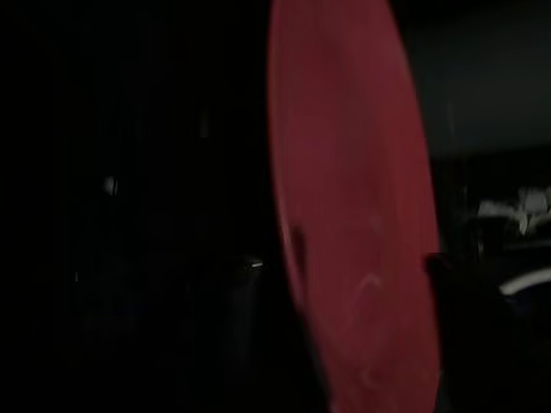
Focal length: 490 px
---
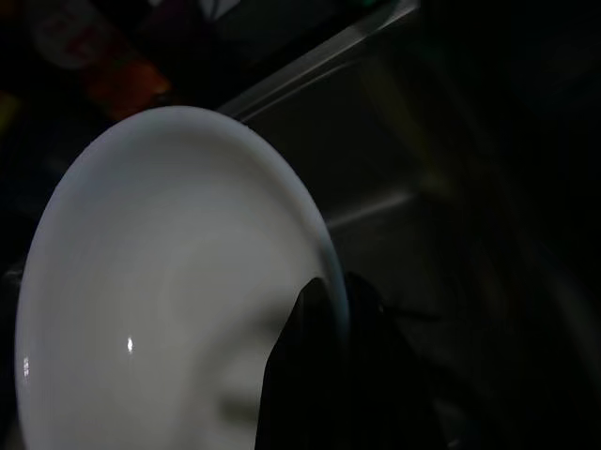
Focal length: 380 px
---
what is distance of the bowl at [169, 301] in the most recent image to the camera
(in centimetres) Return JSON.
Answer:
{"value_cm": 15.0}
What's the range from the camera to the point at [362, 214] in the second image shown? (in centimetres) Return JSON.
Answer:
{"value_cm": 51.4}
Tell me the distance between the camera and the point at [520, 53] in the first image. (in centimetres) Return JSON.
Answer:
{"value_cm": 33.6}
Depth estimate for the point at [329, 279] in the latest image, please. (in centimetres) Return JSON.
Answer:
{"value_cm": 8.5}
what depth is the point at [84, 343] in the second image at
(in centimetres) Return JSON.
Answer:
{"value_cm": 14.9}
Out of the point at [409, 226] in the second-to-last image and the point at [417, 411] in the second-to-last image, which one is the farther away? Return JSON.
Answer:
{"value": "point at [409, 226] in the second-to-last image"}
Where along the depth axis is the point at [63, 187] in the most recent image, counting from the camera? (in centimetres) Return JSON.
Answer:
{"value_cm": 13.5}
